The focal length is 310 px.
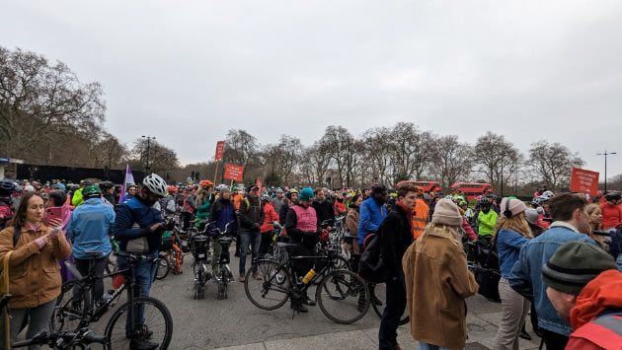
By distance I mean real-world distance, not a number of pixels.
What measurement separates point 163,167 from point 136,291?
53514 mm

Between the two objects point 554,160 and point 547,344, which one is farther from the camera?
point 554,160

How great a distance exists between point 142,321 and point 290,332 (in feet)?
5.80

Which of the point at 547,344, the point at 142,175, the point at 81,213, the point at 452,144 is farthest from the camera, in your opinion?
the point at 452,144

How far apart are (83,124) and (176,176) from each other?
99.7 feet

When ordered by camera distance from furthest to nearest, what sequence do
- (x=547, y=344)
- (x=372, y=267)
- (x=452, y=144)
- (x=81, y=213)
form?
(x=452, y=144)
(x=81, y=213)
(x=372, y=267)
(x=547, y=344)

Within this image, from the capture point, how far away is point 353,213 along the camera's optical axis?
21.5 feet

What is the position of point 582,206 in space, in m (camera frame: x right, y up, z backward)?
(1.98, -0.23, -2.27)

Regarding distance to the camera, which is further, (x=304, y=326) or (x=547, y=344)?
(x=304, y=326)

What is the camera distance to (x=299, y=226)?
5062mm

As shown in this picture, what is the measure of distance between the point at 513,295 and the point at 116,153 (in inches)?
2387

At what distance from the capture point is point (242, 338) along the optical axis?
12.7ft

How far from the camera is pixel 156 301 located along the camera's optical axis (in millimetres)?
3295

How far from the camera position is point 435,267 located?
2.33 metres

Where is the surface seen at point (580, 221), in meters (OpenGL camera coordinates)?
(1.95, -0.34, -2.26)

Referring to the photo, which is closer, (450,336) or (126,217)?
(450,336)

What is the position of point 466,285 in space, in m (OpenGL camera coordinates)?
(1.12, -0.80, -2.25)

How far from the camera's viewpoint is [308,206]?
207 inches

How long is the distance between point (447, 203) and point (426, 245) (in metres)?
0.39

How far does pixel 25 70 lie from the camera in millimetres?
29547

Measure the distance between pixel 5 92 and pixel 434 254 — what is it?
4120 centimetres

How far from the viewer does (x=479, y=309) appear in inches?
198

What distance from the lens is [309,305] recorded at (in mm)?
4828
